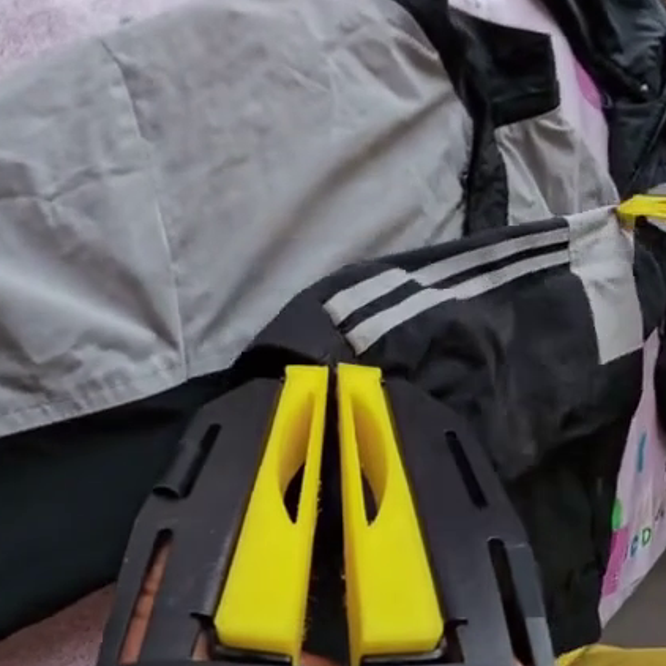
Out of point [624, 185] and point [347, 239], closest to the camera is point [347, 239].
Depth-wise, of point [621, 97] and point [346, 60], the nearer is point [346, 60].
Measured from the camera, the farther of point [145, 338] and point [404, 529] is point [145, 338].
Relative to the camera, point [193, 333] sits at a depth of 20.6 cm.
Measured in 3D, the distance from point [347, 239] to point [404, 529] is 20.4 cm.
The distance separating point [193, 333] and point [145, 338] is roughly 2.4 cm.
